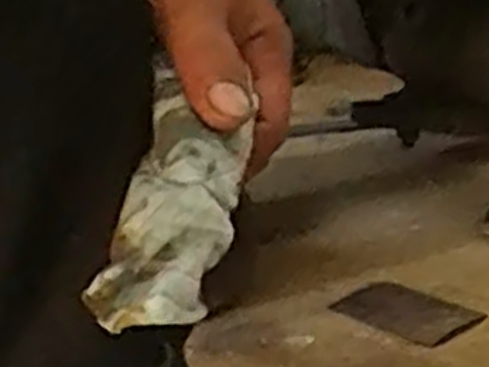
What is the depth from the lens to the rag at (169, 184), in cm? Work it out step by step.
Opposite edges: (175, 73), (96, 320)
Actual size parallel to the image plane ≈ 8.9 cm
Size in pixels = √((175 − 96)² + (320 − 73)²) = 259 px
Focal length ≈ 980 px
Depth = focal length × actual size / size in pixels = 980 × 8.9 / 259 = 33.7 cm
